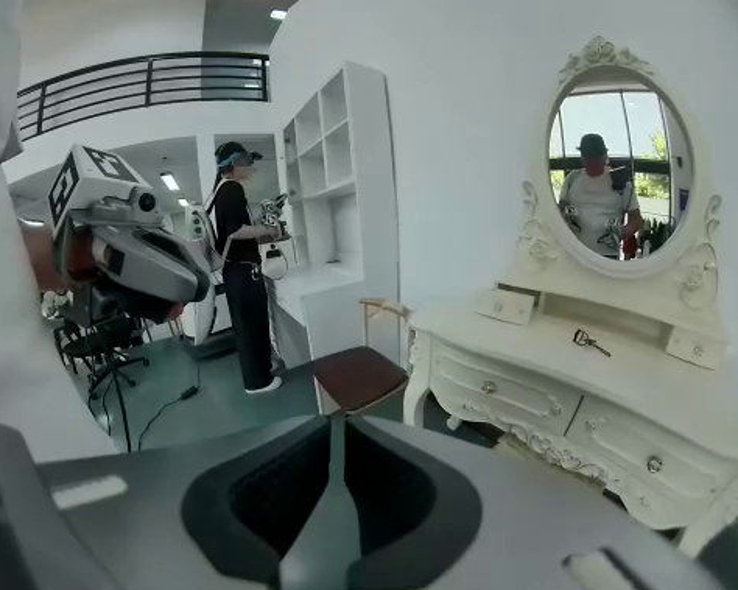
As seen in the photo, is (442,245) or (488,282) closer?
(488,282)

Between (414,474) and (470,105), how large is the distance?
49.70 inches

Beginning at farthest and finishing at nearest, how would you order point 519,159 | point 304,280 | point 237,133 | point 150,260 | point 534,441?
point 237,133, point 304,280, point 519,159, point 534,441, point 150,260

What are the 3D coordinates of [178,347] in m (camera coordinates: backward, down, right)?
(-2.192, 0.613, -2.233)

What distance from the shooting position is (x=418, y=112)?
1065 mm

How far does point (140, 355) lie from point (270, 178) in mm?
3236

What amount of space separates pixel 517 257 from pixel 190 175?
4515 mm

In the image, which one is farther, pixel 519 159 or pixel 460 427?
pixel 460 427

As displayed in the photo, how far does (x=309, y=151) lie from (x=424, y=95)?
88.0cm

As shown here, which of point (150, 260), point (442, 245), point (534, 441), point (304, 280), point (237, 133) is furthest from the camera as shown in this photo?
point (237, 133)

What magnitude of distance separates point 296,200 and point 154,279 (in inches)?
75.25

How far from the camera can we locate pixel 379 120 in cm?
118.1

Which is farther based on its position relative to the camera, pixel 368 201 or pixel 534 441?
pixel 368 201

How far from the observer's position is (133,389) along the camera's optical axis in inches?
56.19

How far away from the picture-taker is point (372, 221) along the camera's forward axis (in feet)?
4.218

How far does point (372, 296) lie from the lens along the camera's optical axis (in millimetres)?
1373

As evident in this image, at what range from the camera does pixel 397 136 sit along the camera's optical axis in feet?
3.988

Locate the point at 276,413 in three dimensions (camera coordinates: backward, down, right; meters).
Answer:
(-1.388, 0.800, -0.611)

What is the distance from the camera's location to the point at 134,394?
1.377 metres

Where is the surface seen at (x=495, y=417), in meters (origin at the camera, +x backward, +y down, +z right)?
(-0.595, 0.346, 0.373)

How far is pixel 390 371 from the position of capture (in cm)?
112.4

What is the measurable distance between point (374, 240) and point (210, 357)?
2026 mm

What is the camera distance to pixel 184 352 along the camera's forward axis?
6.887 feet
